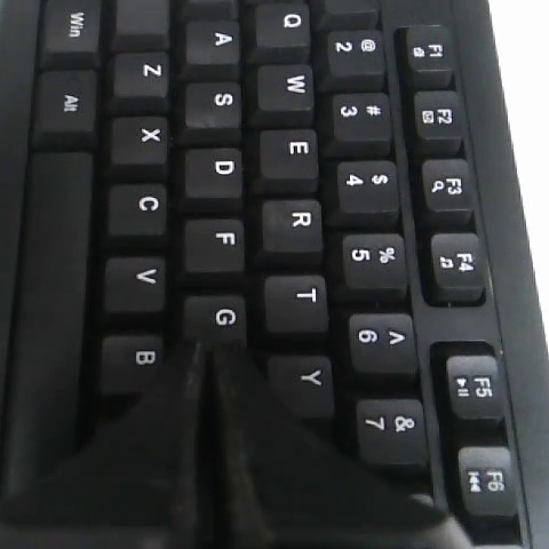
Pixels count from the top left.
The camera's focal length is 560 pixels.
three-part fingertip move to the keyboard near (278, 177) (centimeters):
right: 2, then up: 4, then forward: 4
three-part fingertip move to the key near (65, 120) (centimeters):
left: 4, then up: 5, then forward: 5
